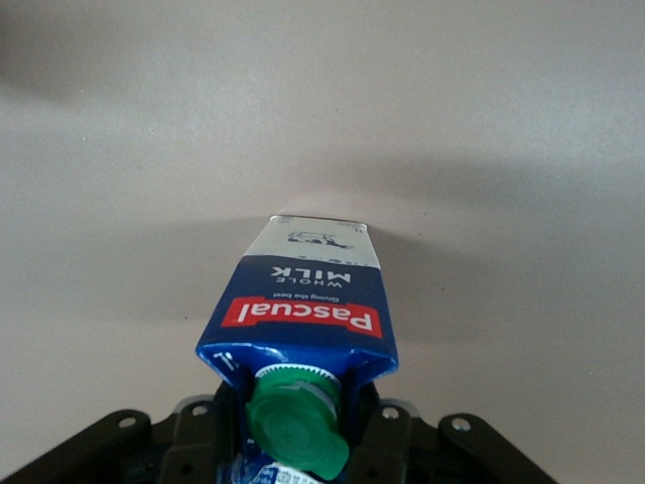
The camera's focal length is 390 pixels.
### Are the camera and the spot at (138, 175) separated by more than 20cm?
Yes

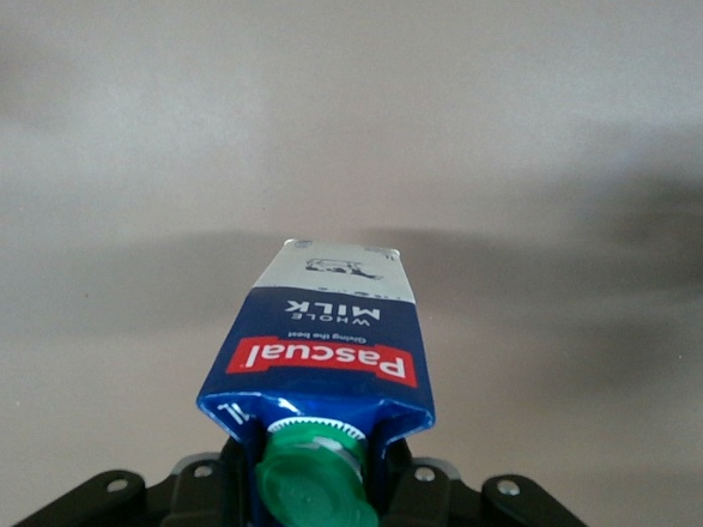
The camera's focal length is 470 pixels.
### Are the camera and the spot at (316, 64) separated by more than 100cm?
No

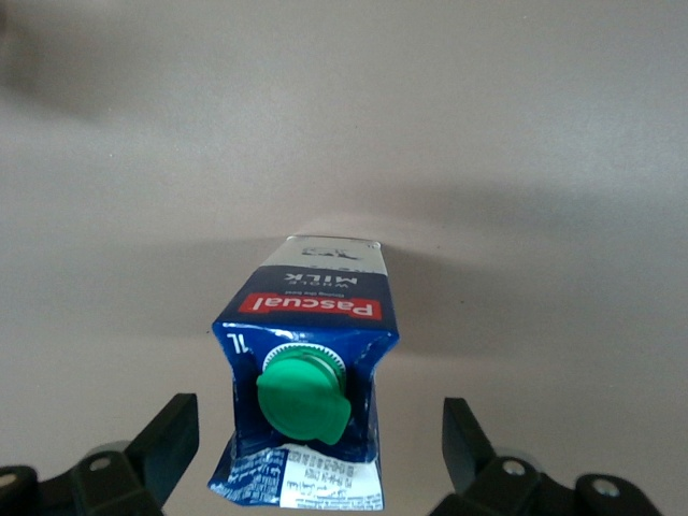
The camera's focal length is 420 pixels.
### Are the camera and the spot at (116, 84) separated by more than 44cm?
No

